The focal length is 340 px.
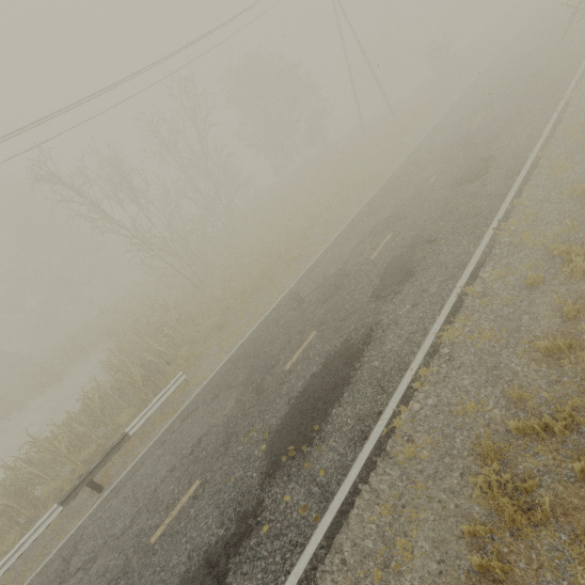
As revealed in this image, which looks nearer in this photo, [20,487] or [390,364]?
[390,364]

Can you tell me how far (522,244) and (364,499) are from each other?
7.36m

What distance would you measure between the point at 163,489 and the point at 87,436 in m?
7.31

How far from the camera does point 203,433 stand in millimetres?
9641

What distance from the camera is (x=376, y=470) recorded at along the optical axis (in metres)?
6.22

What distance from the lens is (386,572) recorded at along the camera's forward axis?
16.1 feet

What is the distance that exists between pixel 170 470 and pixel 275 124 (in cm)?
3281

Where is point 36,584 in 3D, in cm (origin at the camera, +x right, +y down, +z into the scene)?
(-667, 763, 871)

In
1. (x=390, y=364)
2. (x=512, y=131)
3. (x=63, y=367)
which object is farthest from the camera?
(x=63, y=367)

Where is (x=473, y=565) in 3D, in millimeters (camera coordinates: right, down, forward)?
(2371, 3577, 4311)

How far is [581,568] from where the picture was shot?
12.9ft

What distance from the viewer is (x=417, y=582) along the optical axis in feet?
15.2

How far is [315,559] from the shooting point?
5507 millimetres

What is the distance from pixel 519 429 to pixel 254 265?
603 inches

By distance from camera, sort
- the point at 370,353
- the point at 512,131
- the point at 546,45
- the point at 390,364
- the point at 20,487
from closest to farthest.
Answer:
1. the point at 390,364
2. the point at 370,353
3. the point at 20,487
4. the point at 512,131
5. the point at 546,45

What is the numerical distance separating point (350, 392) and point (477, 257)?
5.05 meters

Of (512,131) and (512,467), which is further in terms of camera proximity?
(512,131)

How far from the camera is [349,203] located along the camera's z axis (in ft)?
61.6

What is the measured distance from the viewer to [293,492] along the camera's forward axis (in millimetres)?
6606

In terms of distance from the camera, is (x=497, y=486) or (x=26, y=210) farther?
(x=26, y=210)

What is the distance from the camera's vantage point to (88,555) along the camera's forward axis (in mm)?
8401

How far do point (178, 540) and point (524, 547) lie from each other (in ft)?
21.3
